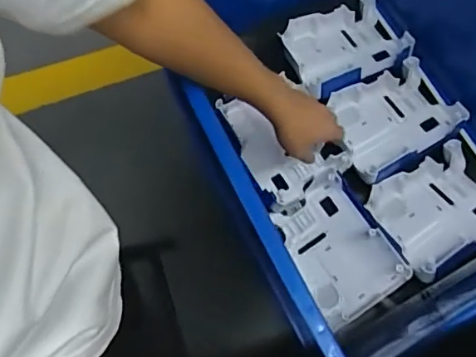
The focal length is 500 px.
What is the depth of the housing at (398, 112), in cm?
79.1
